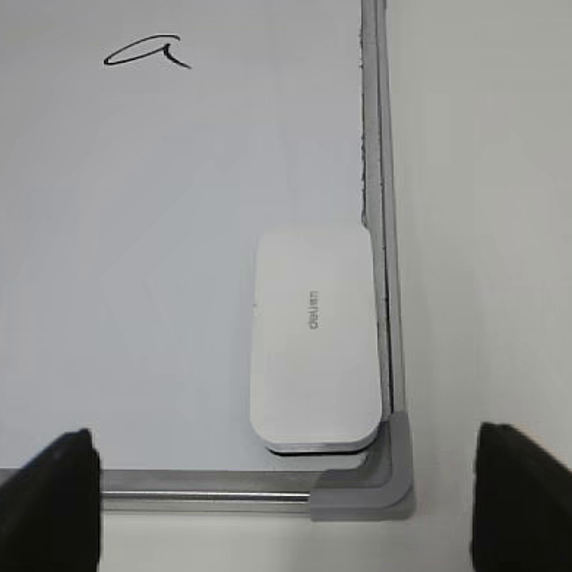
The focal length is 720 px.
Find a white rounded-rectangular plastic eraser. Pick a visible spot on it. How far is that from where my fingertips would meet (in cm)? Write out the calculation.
Where the fingertips would meet: pixel (283, 475), depth ≈ 12.1 cm
White rounded-rectangular plastic eraser: pixel (313, 340), depth ≈ 35.6 cm
Ahead = object depth - fingertip depth = 35.6 - 12.1 = 23.5 cm
Right of the fingertips ≈ 1.3 cm
Down from the fingertips ≈ -1.8 cm
Total distance = √(ahead² + right² + down²) = √(23.5² + 1.3² + (-1.8)²) = 23.6 cm
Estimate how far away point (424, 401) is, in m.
0.369
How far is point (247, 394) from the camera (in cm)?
37.5
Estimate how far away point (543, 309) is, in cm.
39.4
